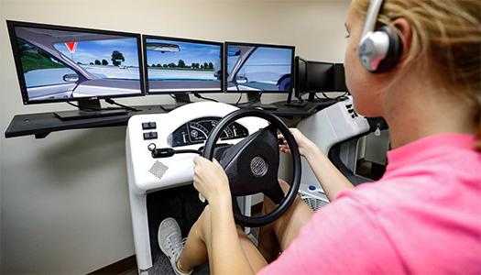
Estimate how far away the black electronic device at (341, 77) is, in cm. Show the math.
Opposite edges: (337, 63), (341, 91)
Actual span ≈ 23.6 cm
Span in the image = √((341 - 337)² + (91 - 63)²) = 28 px
Focal length ≈ 270 px
Distance = focal length × actual span / span in the image = 270 × 23.6 / 28 = 227.6 cm
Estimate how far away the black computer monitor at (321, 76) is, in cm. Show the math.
Opposite edges: (320, 61), (320, 92)
Actual span ≈ 23.9 cm
Span in the image = 92 - 61 = 31 px
Distance = focal length × actual span / span in the image = 270 × 23.9 / 31 = 208.2 cm
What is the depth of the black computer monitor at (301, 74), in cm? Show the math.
Opposite edges: (299, 56), (299, 99)
Actual span ≈ 32.0 cm
Span in the image = 99 - 56 = 43 px
Distance = focal length × actual span / span in the image = 270 × 32.0 / 43 = 200.9 cm
